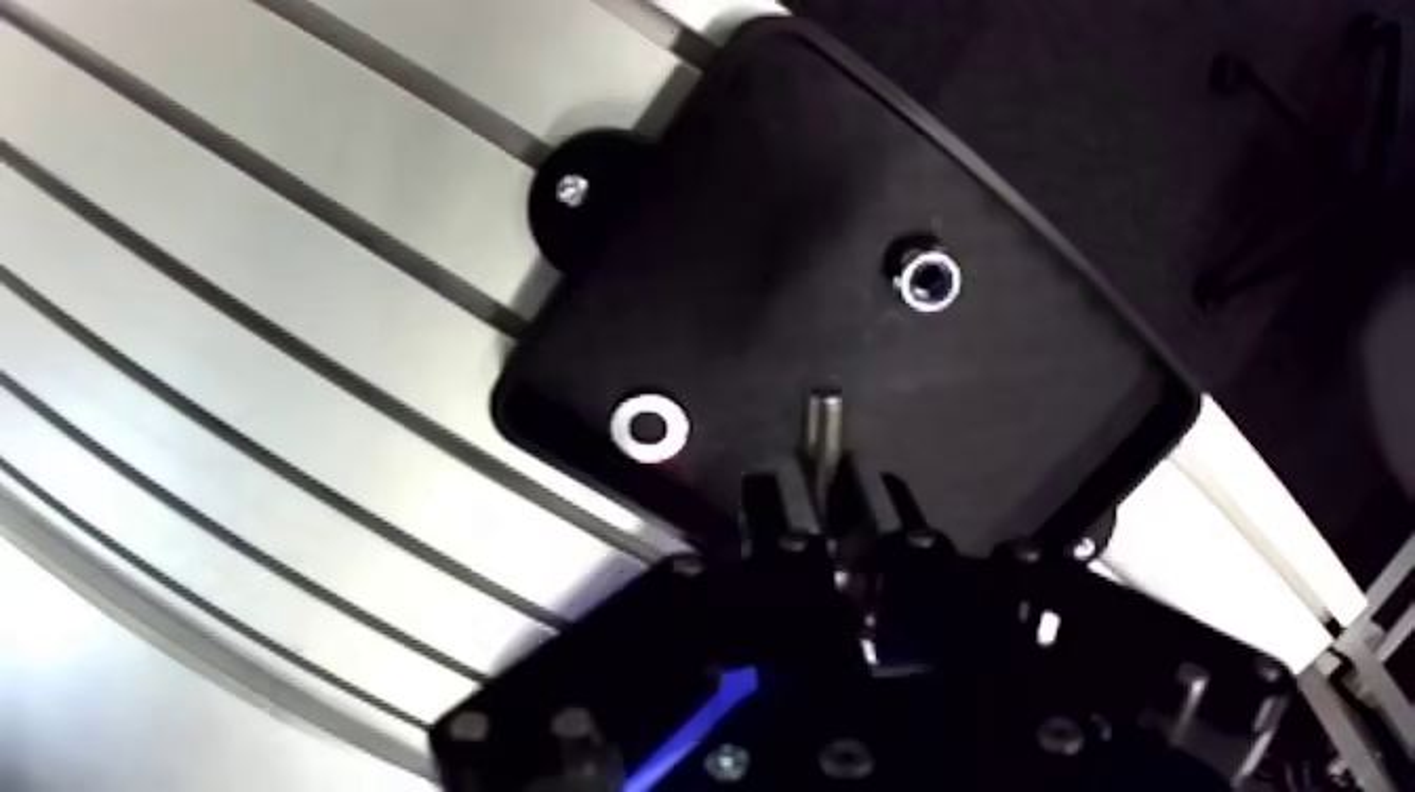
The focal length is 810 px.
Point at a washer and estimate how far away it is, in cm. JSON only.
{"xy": [641, 405], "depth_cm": 25.0}
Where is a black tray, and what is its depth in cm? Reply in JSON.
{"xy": [1024, 403], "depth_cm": 25.3}
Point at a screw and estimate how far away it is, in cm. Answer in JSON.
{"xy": [571, 188], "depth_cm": 21.5}
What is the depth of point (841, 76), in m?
0.205
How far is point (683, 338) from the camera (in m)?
0.244
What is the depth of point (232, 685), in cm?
31.9
